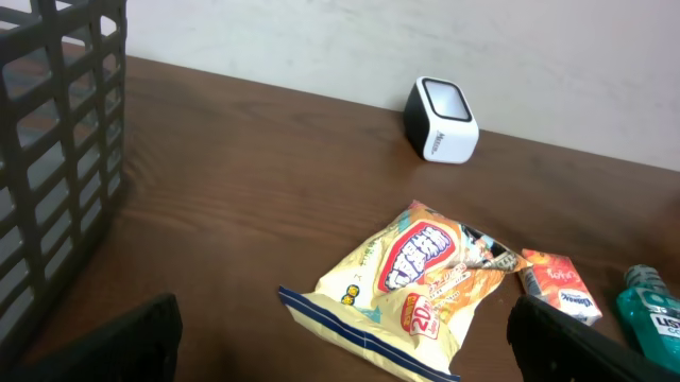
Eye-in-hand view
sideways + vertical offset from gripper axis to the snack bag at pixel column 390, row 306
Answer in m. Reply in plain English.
To line the gripper up with the snack bag at pixel column 390, row 306 in its own frame, it should move 0.036 m to the right and 0.115 m down.

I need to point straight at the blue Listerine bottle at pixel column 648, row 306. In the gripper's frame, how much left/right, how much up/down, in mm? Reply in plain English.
The alignment correction needed for the blue Listerine bottle at pixel column 648, row 306 in the end effector's frame is 286 mm to the right and 164 mm down.

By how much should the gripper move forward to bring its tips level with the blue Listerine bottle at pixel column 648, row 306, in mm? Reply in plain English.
The approach-axis offset between the TCP and the blue Listerine bottle at pixel column 648, row 306 is 169 mm.

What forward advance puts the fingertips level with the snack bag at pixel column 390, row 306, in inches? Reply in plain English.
Depth-wise, along the approach, the snack bag at pixel column 390, row 306 lies in front of the fingers by 4.7 in.

